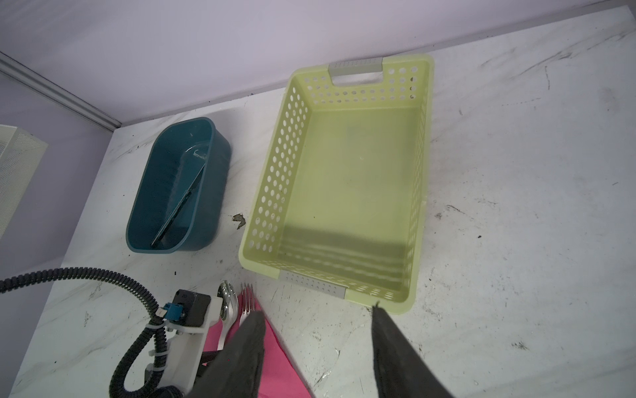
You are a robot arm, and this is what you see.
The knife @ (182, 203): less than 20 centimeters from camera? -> no
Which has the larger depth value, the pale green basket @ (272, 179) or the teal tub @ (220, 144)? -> The teal tub is the farther one.
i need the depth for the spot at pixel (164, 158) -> 49.7 centimeters, roughly.
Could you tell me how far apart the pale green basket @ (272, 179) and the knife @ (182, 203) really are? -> About 24.1 centimeters apart.
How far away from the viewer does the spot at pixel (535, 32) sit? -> 33.2 centimeters, roughly.
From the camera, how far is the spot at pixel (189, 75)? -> Maybe 52.1 centimeters.
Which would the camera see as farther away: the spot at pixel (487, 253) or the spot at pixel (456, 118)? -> It's the spot at pixel (456, 118).
